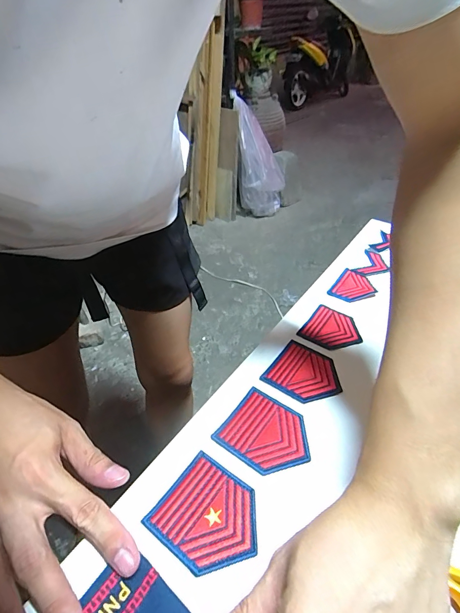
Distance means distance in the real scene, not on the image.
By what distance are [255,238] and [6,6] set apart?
189.0cm

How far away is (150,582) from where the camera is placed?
210 millimetres

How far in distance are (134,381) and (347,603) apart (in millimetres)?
1148

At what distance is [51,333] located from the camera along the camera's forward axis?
466 millimetres

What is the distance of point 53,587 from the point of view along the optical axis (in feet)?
0.635

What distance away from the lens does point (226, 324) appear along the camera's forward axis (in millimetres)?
1422

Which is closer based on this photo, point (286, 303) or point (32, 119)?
point (32, 119)

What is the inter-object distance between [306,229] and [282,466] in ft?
6.101

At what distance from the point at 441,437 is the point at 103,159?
263mm

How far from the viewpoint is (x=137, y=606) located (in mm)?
203

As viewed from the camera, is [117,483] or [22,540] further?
[117,483]

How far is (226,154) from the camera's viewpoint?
1.921 metres

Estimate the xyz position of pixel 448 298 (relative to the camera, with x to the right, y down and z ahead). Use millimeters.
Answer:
(123, -5, 194)

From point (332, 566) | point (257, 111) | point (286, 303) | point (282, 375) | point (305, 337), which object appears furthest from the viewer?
point (257, 111)

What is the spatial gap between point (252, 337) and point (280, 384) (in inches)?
40.58

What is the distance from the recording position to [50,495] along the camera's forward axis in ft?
0.732

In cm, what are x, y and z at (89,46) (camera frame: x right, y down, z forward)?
(-6.5, -12.0, 15.9)

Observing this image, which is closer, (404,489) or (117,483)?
(404,489)

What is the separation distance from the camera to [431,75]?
19.3cm

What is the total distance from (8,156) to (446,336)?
0.265 metres

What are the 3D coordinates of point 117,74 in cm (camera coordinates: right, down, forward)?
(-5.7, -11.7, 17.4)

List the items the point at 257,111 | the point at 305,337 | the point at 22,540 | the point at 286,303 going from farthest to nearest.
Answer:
the point at 257,111 > the point at 286,303 > the point at 305,337 > the point at 22,540

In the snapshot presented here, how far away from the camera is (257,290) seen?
1564mm
